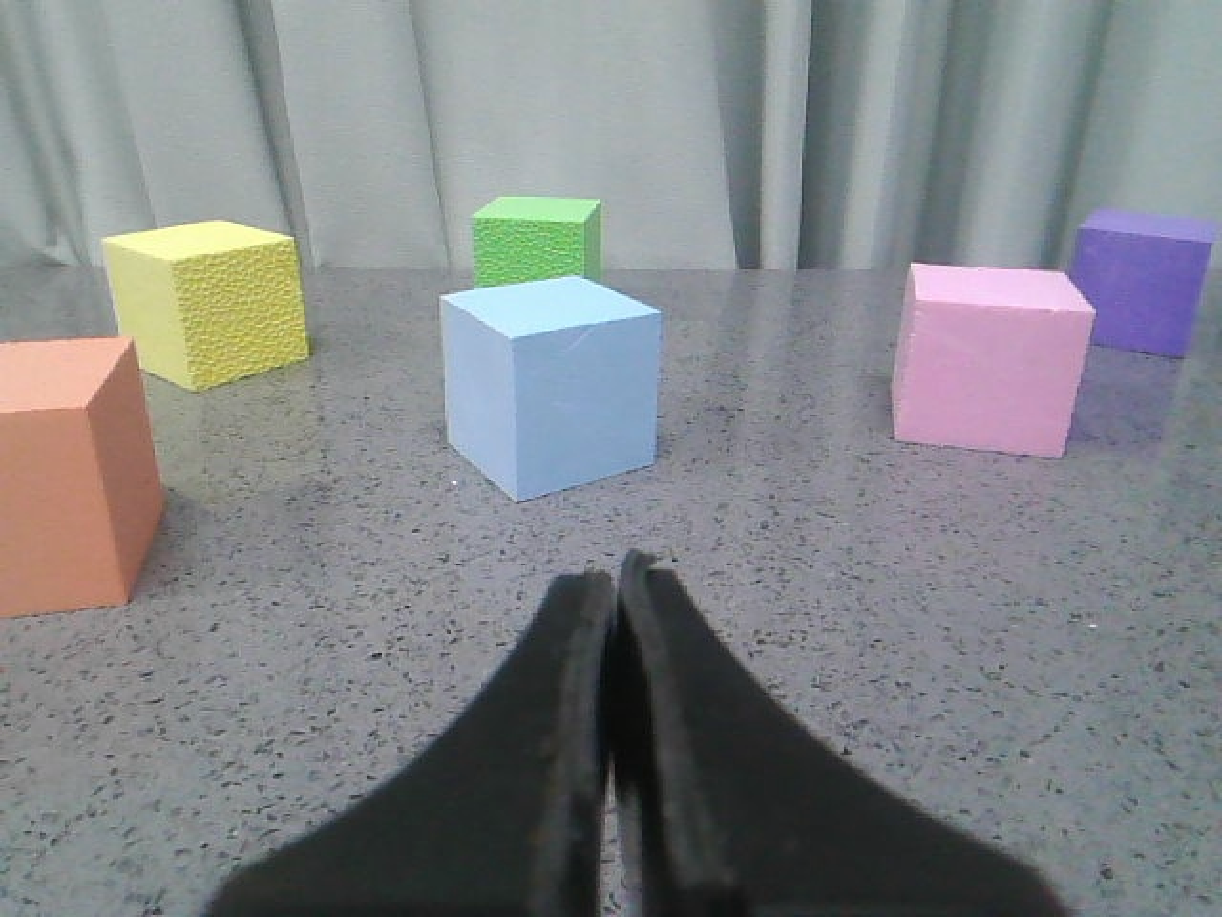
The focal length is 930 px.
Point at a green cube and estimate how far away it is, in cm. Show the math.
Location: (537, 239)
Opposite edges: (472, 242), (600, 242)
Span in pixels = 600 - 472 = 128 px
Real span ≈ 7.0 cm
Depth = focal length × real span / span in pixels = 930 × 7.0 / 128 = 50.9 cm
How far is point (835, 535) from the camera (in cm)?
30.8
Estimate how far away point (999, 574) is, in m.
0.29
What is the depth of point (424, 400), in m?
0.41
